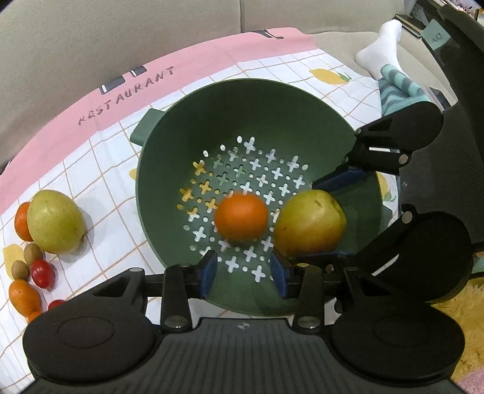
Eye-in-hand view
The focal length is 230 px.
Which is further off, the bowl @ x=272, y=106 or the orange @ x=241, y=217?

the bowl

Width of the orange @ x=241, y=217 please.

approximately 4.3cm

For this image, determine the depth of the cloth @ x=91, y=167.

approximately 22.3cm

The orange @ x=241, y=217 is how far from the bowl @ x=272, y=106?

approximately 11.7cm

